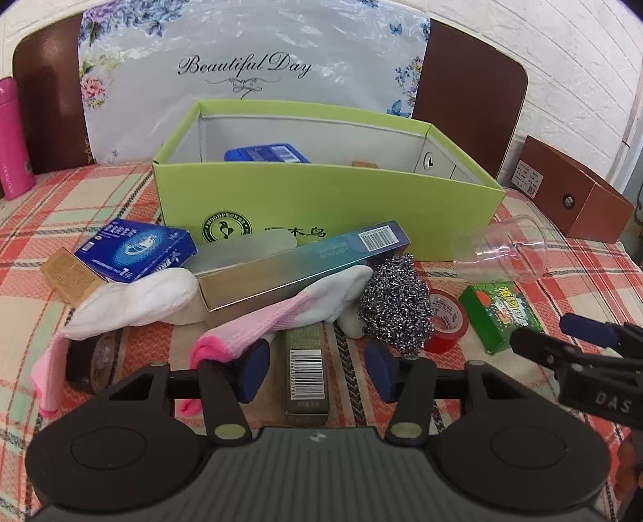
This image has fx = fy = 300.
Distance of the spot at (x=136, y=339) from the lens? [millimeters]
168

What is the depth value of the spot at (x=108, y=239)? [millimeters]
193

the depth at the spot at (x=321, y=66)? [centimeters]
31.7

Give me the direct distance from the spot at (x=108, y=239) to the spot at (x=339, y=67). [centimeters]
33.2

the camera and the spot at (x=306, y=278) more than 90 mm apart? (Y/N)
Y

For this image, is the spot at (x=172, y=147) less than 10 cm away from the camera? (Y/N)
N

